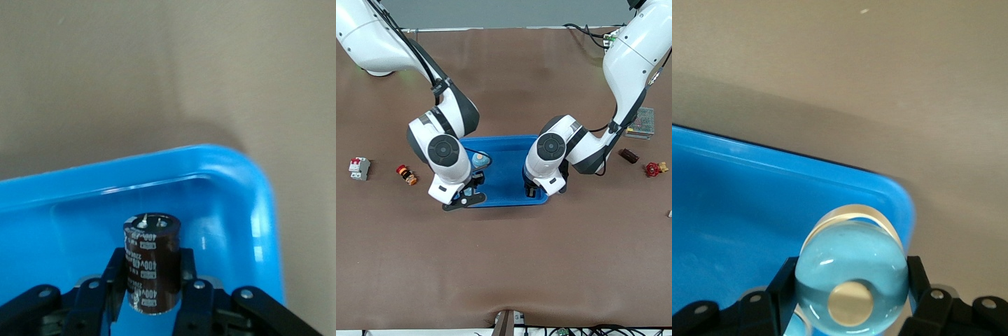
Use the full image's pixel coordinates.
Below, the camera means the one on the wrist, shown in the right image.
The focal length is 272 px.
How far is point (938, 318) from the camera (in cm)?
9.4
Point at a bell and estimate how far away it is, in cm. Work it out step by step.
Pixel: (851, 273)
Opposite edges: (795, 271), (907, 268)
Apparent size = sqrt((907 - 795)**2 + (271 - 268)**2) = 112 px
True size ~ 5.5 cm
Depth = focal length * true size / apparent size = 272 * 5.5 / 112 = 13.4 cm
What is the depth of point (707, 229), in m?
0.257
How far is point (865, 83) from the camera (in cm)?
23.7
